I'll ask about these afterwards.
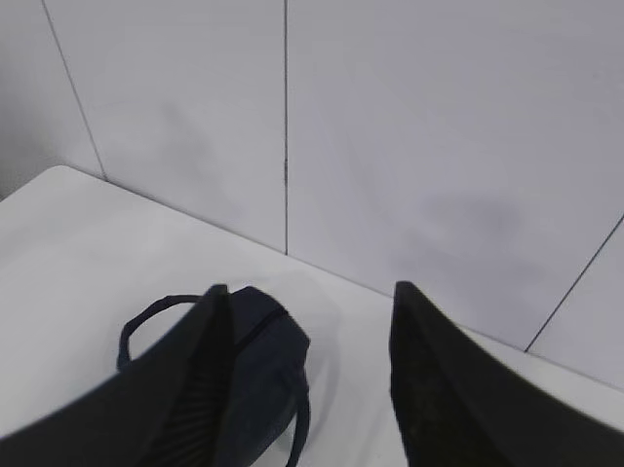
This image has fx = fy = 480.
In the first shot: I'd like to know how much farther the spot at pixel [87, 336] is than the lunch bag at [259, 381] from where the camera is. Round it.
about 0.25 m

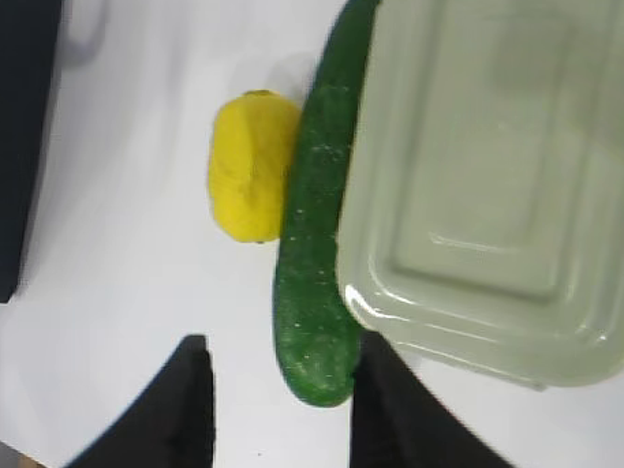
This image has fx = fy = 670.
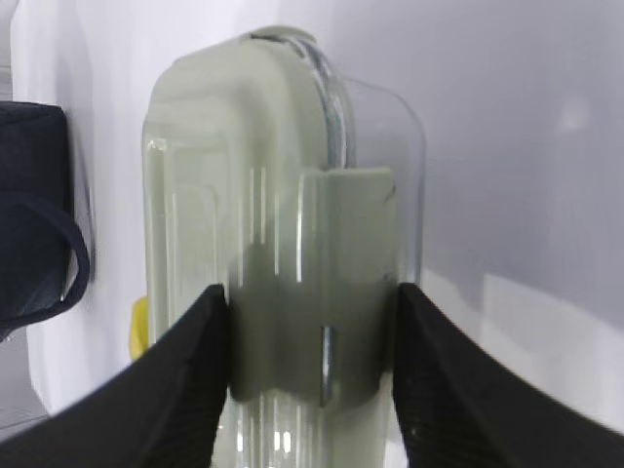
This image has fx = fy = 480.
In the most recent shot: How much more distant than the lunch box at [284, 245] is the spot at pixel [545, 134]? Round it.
about 0.03 m

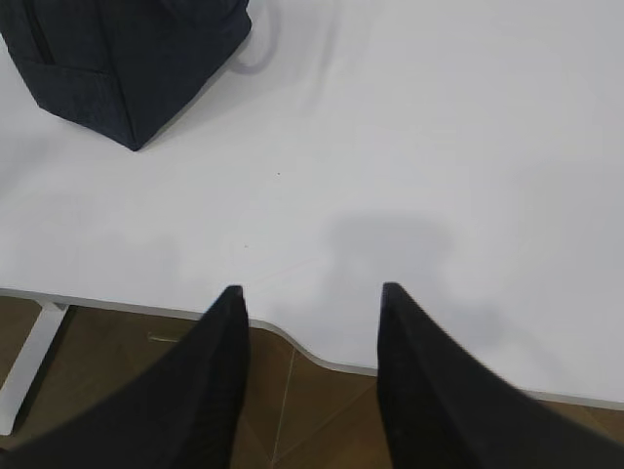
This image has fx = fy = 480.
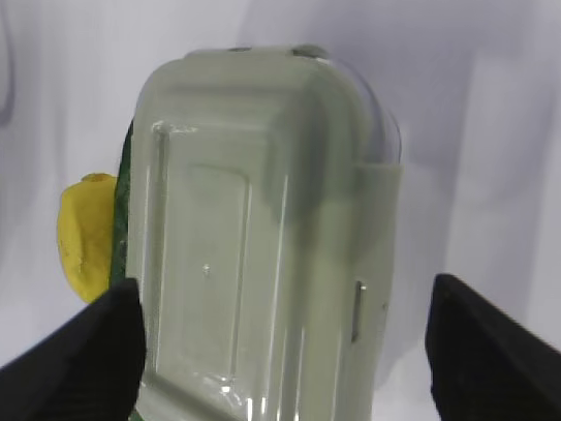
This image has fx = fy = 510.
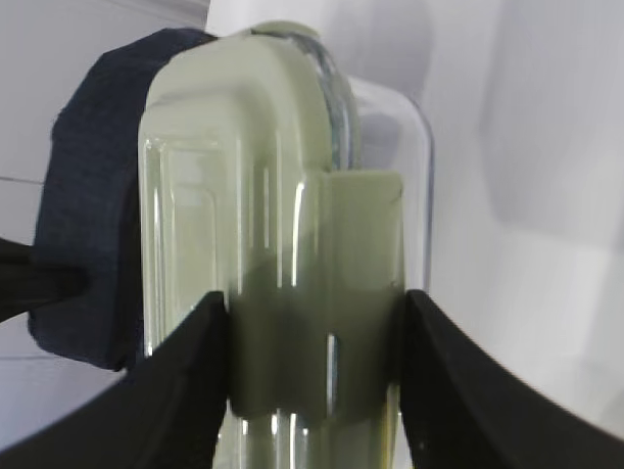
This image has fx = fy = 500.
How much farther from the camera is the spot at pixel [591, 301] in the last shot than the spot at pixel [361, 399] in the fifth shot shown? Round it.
0.06 m

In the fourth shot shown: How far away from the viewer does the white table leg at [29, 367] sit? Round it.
about 1.28 m

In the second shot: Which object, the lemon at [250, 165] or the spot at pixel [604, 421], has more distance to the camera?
the lemon at [250, 165]

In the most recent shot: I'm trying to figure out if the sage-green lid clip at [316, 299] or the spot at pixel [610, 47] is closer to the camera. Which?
the sage-green lid clip at [316, 299]

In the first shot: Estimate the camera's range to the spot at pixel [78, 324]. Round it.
about 0.73 m

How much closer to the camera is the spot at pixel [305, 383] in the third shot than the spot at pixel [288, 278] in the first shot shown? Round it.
0.71 m

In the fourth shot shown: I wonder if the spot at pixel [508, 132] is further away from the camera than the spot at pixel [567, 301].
yes

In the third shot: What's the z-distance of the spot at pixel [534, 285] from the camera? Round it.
about 0.13 m

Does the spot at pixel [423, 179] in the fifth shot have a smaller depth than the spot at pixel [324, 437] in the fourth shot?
yes

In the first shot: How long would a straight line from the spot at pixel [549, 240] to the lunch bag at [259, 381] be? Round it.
about 0.36 m

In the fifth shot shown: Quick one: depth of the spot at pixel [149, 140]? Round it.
about 0.19 m

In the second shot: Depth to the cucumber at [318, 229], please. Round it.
about 0.27 m

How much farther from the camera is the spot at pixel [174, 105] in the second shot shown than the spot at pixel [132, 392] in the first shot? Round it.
0.30 m

